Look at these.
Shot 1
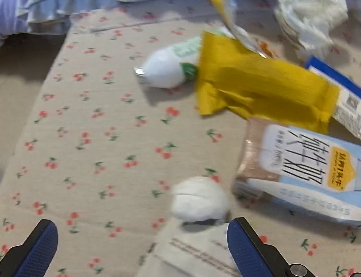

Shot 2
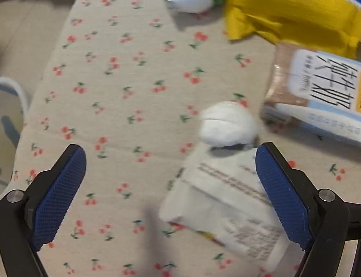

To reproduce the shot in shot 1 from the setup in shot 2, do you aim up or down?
up
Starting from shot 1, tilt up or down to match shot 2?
down
